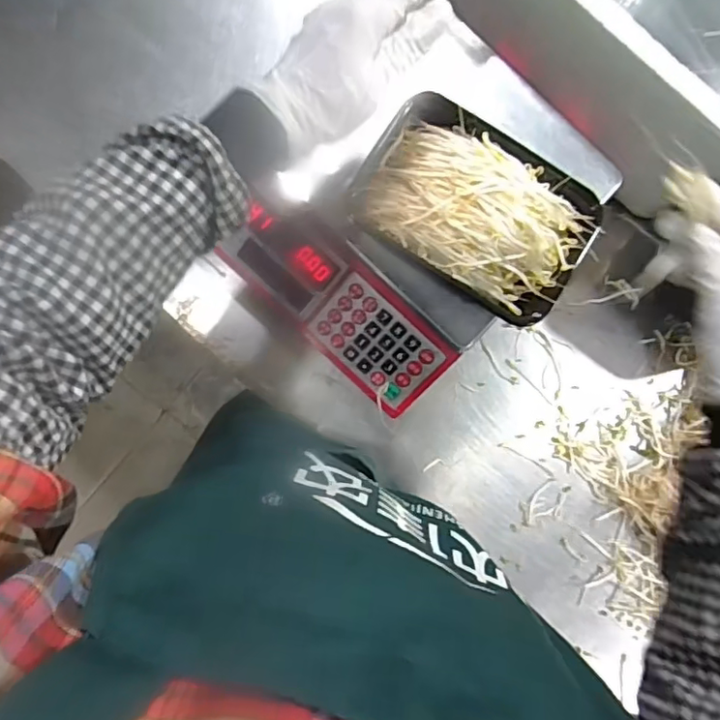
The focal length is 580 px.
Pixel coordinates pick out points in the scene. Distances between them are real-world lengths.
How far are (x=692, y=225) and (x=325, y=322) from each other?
1.055 feet

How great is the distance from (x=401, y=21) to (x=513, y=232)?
0.561 ft

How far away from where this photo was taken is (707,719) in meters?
0.316

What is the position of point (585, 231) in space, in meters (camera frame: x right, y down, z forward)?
(0.178, -0.102, 0.460)

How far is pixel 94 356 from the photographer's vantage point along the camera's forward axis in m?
0.319

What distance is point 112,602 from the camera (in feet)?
0.658

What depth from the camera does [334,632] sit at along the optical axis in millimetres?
215

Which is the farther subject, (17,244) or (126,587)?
(17,244)

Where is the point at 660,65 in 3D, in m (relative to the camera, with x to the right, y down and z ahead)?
(0.236, -0.231, 0.456)

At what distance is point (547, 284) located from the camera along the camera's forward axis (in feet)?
1.482

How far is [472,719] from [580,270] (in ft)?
1.698

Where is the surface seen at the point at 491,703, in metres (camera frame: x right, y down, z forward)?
(0.050, 0.130, 0.219)

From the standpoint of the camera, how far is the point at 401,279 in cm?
53.7

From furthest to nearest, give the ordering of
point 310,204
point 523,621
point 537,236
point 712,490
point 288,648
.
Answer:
point 310,204 > point 537,236 > point 712,490 > point 523,621 > point 288,648

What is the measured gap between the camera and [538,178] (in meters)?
0.457

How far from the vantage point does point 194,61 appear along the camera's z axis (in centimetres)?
60.7

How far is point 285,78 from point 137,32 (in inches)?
14.88

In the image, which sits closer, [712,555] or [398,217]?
[712,555]

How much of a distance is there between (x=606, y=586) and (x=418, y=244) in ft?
1.410

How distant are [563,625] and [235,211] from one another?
0.542 meters

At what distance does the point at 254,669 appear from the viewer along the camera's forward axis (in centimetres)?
19.6

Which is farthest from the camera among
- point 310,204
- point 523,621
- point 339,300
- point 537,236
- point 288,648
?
point 339,300

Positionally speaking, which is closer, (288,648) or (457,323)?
(288,648)
